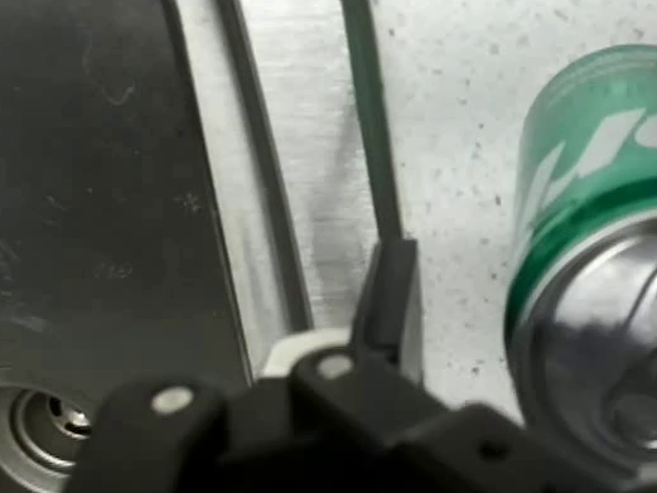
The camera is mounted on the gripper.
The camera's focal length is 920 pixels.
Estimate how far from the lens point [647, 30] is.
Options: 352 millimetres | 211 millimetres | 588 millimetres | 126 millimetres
211 millimetres
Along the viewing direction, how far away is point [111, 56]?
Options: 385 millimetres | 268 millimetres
385 millimetres
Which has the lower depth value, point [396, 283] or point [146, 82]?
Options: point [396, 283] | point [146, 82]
point [396, 283]
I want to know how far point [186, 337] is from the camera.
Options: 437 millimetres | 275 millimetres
437 millimetres
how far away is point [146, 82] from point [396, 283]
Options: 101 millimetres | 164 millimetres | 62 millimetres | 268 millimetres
268 millimetres
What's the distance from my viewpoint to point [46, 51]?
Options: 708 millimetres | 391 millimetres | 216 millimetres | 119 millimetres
391 millimetres
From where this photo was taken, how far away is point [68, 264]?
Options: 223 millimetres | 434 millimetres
434 millimetres
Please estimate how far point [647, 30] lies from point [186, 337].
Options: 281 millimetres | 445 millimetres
281 millimetres
